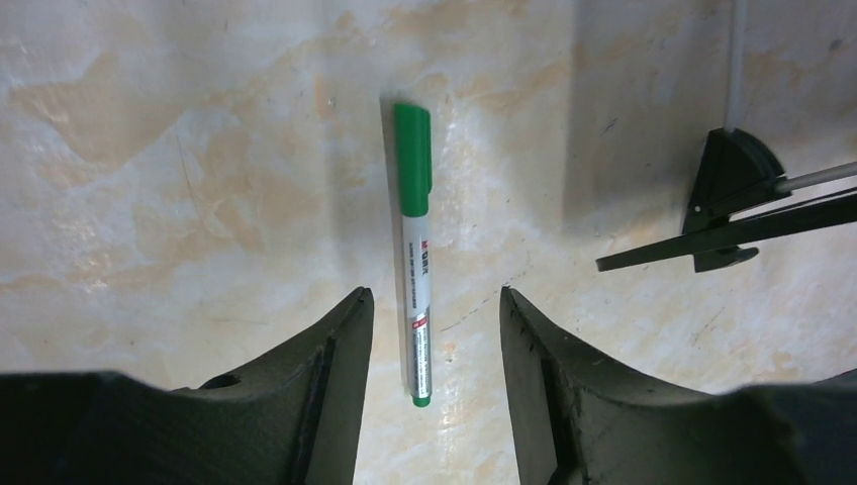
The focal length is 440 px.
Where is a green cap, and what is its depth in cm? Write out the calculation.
Location: (411, 121)
Endpoints: (411, 106), (416, 217)
Span in pixels = √((416 - 411)² + (217 - 106)²) = 111 px
True span ≈ 4.2 cm
Depth = focal length × true span / span in pixels = 440 × 4.2 / 111 = 16.6 cm
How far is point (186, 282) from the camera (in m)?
0.159
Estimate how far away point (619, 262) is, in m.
0.201
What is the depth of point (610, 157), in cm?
20.3
